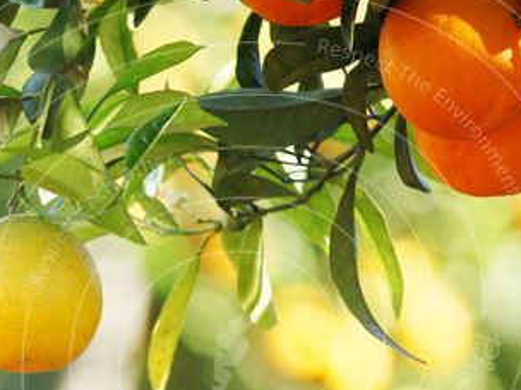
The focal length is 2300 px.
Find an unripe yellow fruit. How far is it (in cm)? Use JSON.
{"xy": [26, 295], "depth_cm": 98.0}
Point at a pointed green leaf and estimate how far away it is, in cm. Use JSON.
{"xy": [350, 271], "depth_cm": 102.3}
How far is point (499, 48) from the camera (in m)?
0.885
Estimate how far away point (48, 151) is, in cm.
96.4
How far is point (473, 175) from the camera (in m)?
0.946
